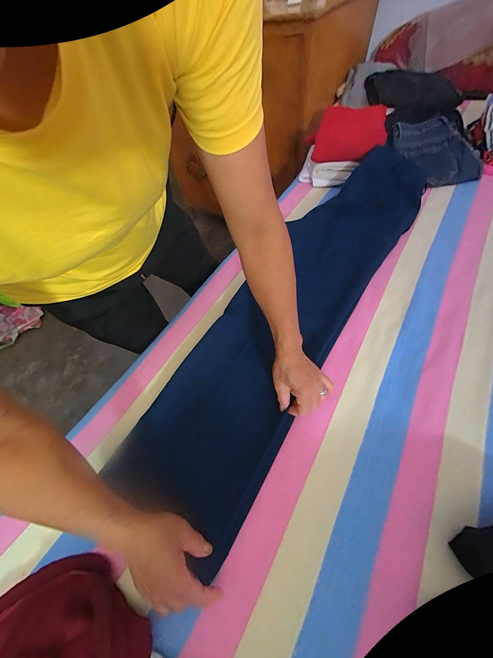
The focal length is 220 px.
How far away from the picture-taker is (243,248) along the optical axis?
31.6 cm

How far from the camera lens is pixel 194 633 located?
0.28m

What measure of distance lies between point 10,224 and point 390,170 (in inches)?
32.82

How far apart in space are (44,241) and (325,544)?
0.50m

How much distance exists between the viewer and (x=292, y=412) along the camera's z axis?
0.37m

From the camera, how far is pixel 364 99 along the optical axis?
774 millimetres

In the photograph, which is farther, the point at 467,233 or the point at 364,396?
the point at 467,233

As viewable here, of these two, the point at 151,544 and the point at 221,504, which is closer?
the point at 151,544

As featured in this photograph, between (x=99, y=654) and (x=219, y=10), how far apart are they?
577mm

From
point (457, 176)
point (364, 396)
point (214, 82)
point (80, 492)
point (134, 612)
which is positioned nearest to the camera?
point (214, 82)

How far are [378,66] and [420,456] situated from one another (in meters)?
1.34

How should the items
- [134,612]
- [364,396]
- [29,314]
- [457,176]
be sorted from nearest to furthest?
[134,612], [364,396], [457,176], [29,314]

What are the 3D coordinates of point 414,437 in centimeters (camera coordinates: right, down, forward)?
(27.1, 17.5, 35.9)

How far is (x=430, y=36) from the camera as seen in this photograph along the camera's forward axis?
0.80m

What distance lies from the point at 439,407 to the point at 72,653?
22.30 inches

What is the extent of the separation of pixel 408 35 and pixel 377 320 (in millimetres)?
1126

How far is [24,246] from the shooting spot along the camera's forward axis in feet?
0.60

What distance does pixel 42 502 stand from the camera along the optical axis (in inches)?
9.04

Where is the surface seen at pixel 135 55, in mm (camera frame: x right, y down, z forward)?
(-73, -180, 146)

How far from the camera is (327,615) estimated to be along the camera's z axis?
278mm

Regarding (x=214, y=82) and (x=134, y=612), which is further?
(x=134, y=612)

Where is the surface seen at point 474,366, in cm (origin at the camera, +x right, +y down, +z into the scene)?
(44.9, 7.3, 43.7)

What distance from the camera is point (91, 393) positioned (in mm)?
977
